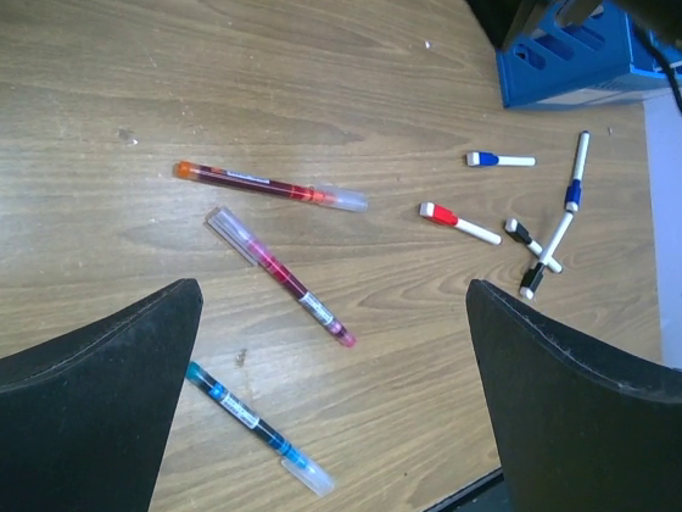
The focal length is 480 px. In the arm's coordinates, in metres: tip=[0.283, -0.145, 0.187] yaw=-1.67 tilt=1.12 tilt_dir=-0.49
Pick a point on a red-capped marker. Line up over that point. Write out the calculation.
Red-capped marker: at (431, 211)
Spot straight below the gripper: (167, 288)
Error right in the image ≈ 0.215 m
Error up in the image ≈ 0.064 m
Image right, in the arm's axes = (cos(yaw), sin(yaw)) = (cos(-1.67), sin(-1.67)) = (-0.099, -0.995)
Image up, in the arm's axes = (-sin(yaw), cos(yaw)) = (0.995, -0.099)
Move = error right × image right + error up × image up = 0.215 × (-0.099, -0.995) + 0.064 × (0.995, -0.099) = (0.042, -0.220) m
New position = tip + move = (0.283, -0.145) + (0.042, -0.220) = (0.325, -0.365) m
Distance to move = √(0.042² + (-0.220)²) = 0.224 m
Lined up to begin with (within 0.02 m)? 0.224 ≥ 0.02, so no
